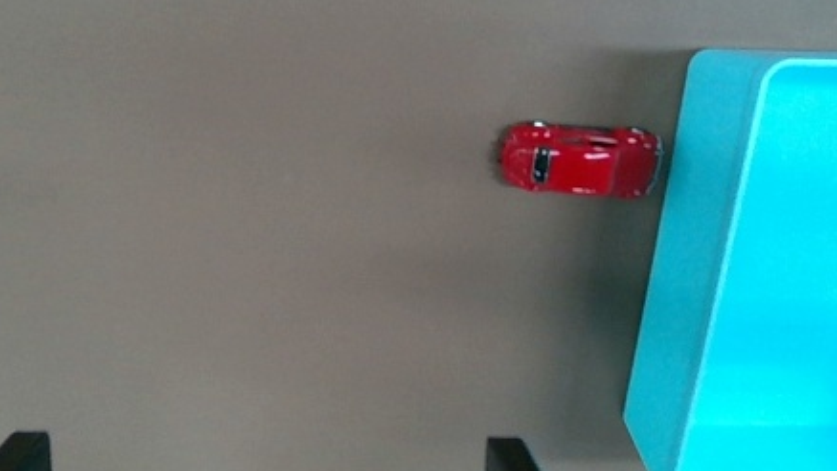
the glossy red toy car aperture needed: 4.5 cm
the glossy red toy car length estimate: 10.8 cm
